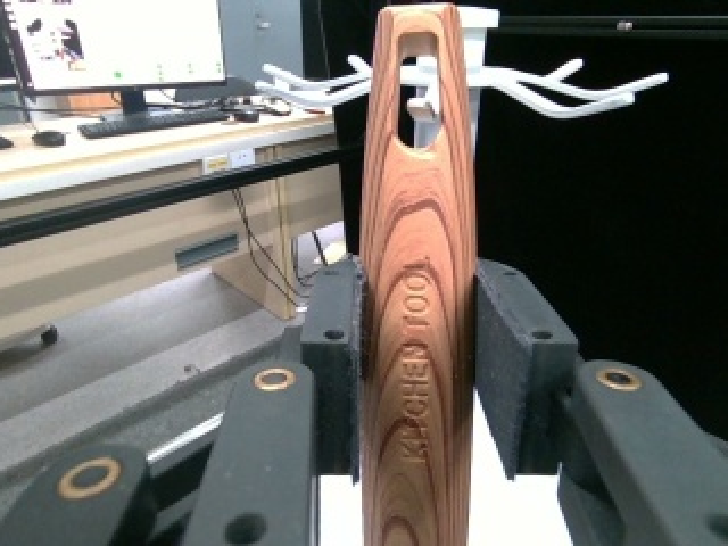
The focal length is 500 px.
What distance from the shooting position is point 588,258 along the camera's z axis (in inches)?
42.99

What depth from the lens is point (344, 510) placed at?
1.555ft

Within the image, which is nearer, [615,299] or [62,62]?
[615,299]

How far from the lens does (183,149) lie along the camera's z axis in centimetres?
139.0

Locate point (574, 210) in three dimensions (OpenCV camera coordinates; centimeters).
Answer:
(46.2, -13.7, 108.1)

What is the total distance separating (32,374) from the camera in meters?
1.64

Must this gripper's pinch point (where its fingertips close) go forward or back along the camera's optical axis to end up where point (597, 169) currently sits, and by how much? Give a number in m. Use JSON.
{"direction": "forward", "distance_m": 0.901}

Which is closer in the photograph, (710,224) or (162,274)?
(710,224)

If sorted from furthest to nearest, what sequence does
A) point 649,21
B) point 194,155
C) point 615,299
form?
point 194,155
point 615,299
point 649,21

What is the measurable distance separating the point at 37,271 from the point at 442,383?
146.7 cm

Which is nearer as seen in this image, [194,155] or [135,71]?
[194,155]

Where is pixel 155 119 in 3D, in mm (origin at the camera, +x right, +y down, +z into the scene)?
(-668, -493, 1579)

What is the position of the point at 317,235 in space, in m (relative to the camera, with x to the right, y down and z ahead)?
(-0.191, -0.154, 2.032)

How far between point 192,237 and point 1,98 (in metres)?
0.86

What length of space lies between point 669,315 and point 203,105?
1.58 metres

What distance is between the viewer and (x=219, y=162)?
146.4 cm

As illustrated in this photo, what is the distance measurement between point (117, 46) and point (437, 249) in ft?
5.80

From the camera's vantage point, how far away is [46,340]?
179.6 centimetres

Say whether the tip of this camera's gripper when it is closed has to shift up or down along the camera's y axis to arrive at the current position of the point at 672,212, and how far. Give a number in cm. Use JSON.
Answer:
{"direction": "up", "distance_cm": 12.2}

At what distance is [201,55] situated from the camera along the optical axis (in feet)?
5.54

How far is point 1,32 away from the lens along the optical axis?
1384 millimetres

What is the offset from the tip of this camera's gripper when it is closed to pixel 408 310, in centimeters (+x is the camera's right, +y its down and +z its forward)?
(-0.1, 0.0, -1.7)

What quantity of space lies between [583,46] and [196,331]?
1520mm

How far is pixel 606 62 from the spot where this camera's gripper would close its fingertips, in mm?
1038

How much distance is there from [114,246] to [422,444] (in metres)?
1.48

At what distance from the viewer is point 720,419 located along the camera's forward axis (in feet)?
3.23

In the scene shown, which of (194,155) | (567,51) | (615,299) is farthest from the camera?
(194,155)
